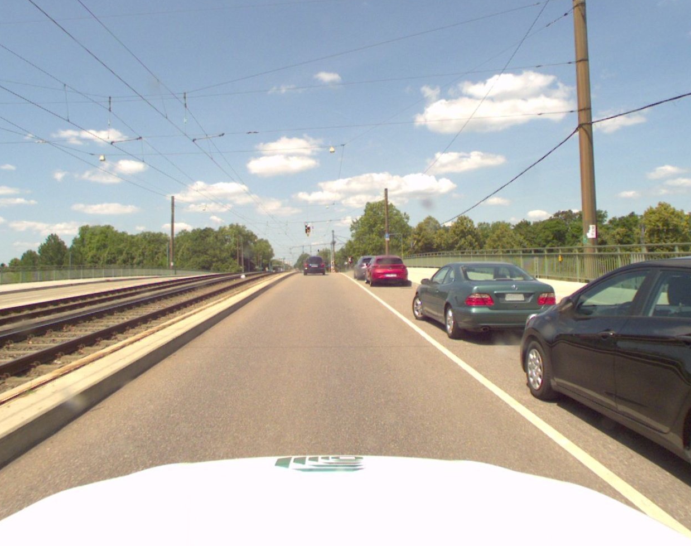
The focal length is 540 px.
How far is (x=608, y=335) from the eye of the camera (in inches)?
174

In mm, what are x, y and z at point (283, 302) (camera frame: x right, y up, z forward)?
(-2050, -918, 17321)

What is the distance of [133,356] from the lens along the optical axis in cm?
697

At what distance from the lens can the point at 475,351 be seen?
8.50 metres

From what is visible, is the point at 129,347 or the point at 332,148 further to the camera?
the point at 332,148

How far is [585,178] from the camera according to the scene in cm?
1908

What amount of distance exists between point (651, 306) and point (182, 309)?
11772mm

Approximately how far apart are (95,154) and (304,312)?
2370 centimetres

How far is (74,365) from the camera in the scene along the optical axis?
250 inches

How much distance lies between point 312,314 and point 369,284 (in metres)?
13.4

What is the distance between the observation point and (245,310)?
14717 millimetres

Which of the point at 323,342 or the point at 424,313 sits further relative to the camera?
the point at 424,313

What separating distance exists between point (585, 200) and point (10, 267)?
34.8 metres

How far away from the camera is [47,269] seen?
1576 inches

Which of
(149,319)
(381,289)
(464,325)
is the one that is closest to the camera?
(464,325)

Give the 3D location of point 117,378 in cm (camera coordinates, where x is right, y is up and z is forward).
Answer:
(-268, -121, 619)

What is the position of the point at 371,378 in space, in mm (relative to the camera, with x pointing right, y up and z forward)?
(292, -1284, 6790)

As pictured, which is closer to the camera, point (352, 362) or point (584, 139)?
point (352, 362)

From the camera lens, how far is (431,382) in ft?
21.3

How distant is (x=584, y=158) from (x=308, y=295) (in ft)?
35.3

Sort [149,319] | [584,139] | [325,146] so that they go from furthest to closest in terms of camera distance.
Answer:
1. [325,146]
2. [584,139]
3. [149,319]

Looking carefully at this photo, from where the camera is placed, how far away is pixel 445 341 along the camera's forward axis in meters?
9.51

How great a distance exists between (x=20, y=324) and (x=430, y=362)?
313 inches
